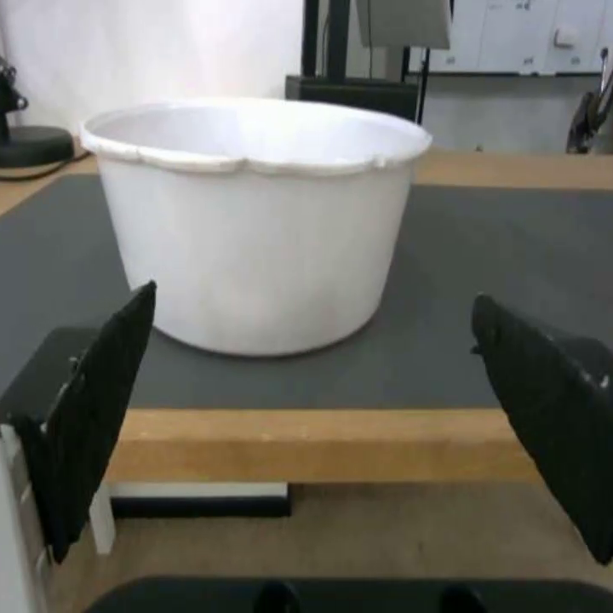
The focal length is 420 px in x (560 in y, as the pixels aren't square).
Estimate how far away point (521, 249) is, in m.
0.401
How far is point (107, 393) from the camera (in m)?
0.101
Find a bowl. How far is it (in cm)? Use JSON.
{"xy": [255, 220], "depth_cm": 21.6}
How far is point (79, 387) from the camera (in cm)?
8.8
